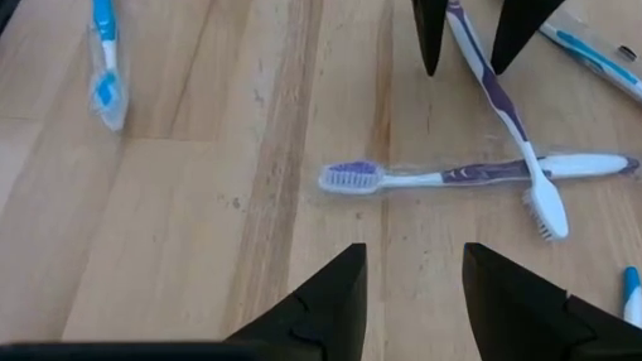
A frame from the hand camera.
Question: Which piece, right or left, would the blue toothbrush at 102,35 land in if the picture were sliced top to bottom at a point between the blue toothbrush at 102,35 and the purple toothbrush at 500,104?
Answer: Left.

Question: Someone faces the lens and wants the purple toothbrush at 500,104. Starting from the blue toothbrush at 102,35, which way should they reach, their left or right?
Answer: Left.

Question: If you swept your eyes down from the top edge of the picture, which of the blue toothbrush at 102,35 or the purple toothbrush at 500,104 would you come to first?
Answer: The blue toothbrush.

